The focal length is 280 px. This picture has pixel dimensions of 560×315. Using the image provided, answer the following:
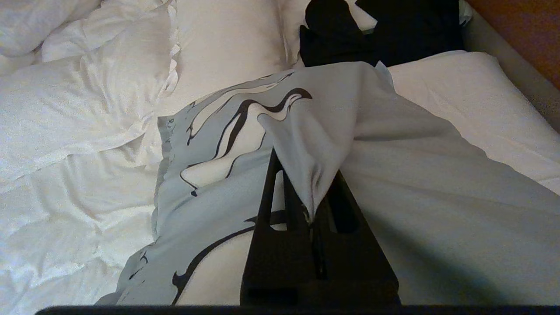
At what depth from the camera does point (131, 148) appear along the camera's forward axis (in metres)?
0.856

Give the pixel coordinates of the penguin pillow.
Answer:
(393, 174)

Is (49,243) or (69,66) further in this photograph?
(69,66)

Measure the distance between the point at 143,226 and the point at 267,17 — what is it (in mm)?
701

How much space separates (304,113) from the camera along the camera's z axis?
0.148 metres

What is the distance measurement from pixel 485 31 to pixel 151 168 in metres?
0.936

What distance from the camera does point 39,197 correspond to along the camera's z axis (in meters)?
0.819

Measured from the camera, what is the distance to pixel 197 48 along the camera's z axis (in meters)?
0.781

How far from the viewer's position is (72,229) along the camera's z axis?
72.3 centimetres

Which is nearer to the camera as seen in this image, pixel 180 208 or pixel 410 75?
pixel 180 208

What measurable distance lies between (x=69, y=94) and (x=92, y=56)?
0.138 m

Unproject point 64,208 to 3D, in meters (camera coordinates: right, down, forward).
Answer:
(-0.597, 0.139, 0.773)

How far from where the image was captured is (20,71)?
94.0 cm

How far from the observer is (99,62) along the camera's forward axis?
0.858 metres

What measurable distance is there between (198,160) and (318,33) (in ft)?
2.685

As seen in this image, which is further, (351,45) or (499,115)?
(351,45)

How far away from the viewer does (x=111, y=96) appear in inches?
31.92

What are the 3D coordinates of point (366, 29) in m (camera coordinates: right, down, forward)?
(0.257, -0.390, 0.854)
